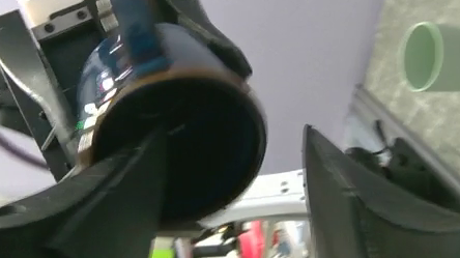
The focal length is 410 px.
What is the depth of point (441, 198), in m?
0.553
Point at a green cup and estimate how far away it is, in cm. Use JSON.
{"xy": [443, 57], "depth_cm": 41.8}
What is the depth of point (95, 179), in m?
0.094
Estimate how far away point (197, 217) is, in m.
0.152
